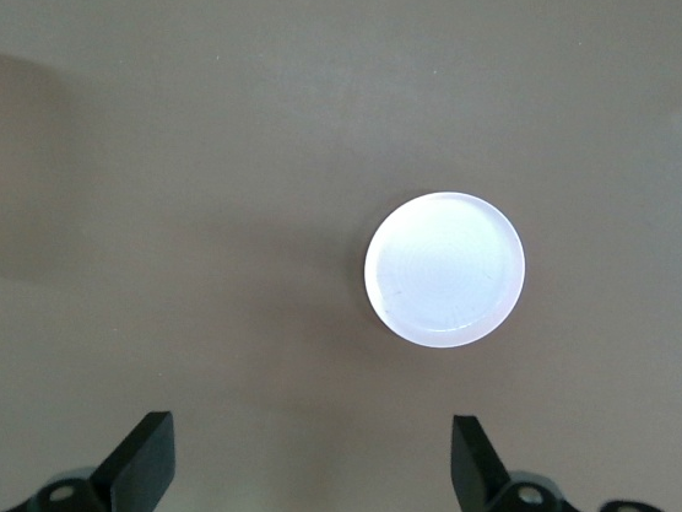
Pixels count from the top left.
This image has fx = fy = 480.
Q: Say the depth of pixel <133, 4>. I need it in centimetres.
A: 52 centimetres.
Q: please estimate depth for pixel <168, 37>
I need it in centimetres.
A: 52 centimetres.
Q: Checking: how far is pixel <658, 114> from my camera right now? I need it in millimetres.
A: 521 millimetres.
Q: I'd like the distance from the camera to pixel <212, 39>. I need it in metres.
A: 0.52 metres.
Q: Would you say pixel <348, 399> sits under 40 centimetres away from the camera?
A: No.
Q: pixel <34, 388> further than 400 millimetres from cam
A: Yes.
